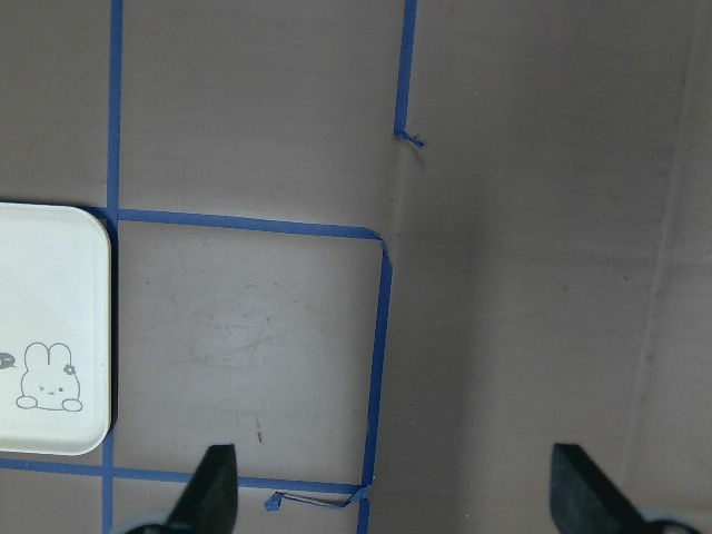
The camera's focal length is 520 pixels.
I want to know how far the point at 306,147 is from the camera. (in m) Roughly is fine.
around 0.44 meters
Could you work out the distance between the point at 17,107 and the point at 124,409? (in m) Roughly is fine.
around 0.28 meters
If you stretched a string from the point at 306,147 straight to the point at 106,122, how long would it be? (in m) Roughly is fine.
around 0.17 meters
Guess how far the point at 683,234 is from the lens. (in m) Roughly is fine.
around 0.45 meters
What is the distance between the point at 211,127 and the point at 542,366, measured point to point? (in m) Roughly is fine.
around 0.36 meters
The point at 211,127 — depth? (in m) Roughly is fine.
around 0.44 meters
